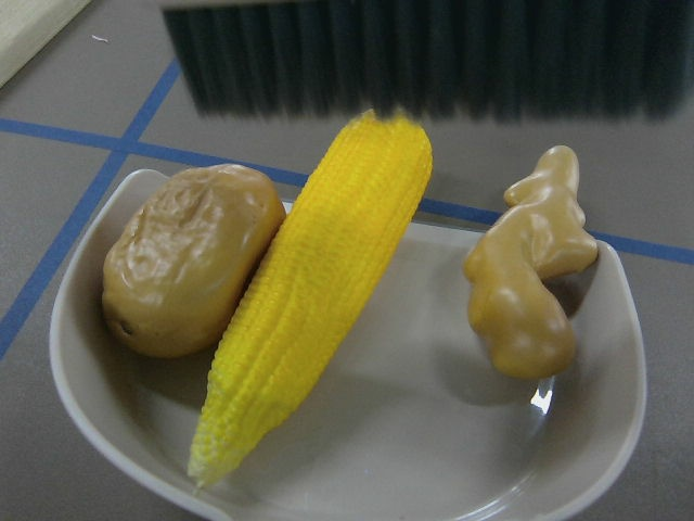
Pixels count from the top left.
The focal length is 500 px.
the spot at pixel column 216, row 200 depth ... 197 millimeters.
lens-to-spot at pixel column 459, row 191 distance ... 289 millimeters.
the spot at pixel column 244, row 442 rearward offset from the spot at pixel column 368, row 26 ... 103 millimeters.
distance from the spot at pixel column 244, row 442 to the spot at pixel column 459, row 191 ... 181 millimeters.
line length the spot at pixel column 368, row 26 to the spot at pixel column 216, row 200 ... 129 millimeters.
nearer the camera, the spot at pixel column 497, row 429 or the spot at pixel column 56, row 240 ... The spot at pixel column 497, row 429.
sensor-to-spot at pixel column 213, row 305 distance ... 192 millimeters.
